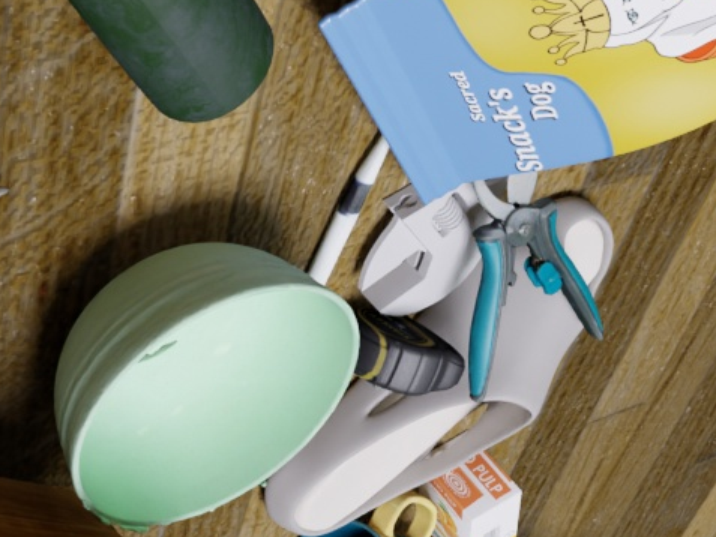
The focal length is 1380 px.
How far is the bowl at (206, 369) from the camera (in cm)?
64.5
